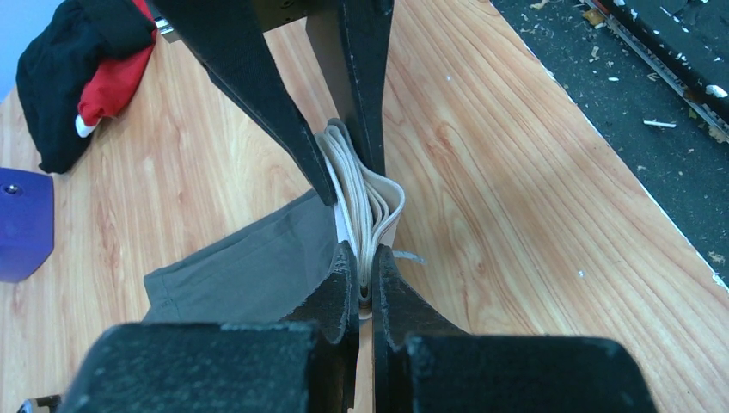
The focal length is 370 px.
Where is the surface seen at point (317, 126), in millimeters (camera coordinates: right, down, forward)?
(-35, -55, 243)

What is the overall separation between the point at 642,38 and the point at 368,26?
0.14 metres

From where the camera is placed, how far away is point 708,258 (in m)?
0.15

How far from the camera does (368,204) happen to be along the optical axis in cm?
14.6

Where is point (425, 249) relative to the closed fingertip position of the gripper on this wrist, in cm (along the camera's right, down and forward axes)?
(2.9, 0.3, 4.1)

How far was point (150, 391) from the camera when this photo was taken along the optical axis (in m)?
0.03

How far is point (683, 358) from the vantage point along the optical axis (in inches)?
5.25

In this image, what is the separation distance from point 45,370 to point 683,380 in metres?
0.49

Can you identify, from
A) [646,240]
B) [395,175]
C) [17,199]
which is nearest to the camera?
[646,240]

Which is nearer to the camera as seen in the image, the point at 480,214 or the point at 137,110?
the point at 480,214

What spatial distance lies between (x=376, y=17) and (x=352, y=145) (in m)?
0.05

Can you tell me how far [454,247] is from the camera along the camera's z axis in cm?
18.3

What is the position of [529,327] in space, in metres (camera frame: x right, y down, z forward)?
(0.068, 0.051, 0.160)

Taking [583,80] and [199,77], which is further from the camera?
[199,77]

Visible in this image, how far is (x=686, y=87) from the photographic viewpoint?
162mm

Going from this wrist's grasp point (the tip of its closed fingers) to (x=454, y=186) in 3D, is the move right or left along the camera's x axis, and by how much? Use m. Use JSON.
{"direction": "right", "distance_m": 0.044}

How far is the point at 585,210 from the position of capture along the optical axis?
0.16 meters

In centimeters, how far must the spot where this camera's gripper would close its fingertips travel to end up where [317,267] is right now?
7.7

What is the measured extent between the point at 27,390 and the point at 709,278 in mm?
541

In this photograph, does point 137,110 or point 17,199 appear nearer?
point 137,110

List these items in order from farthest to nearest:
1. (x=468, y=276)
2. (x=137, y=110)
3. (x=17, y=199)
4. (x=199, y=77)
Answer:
(x=17, y=199) → (x=137, y=110) → (x=199, y=77) → (x=468, y=276)

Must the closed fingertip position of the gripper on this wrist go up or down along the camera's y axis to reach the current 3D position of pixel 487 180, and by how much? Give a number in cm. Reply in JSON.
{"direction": "up", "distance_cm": 3.2}

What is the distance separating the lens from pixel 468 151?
189 millimetres

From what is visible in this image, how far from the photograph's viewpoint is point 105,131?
392 millimetres

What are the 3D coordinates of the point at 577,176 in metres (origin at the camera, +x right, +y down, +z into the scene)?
(0.090, -0.015, 0.162)

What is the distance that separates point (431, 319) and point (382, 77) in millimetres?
87

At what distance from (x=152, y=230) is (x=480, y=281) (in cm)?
27.6
